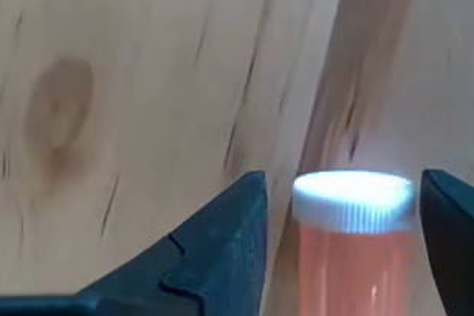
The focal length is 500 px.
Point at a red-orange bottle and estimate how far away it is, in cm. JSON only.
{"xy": [350, 205], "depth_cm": 10.8}
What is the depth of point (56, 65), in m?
0.130
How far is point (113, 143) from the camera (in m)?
0.129
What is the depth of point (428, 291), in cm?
12.0
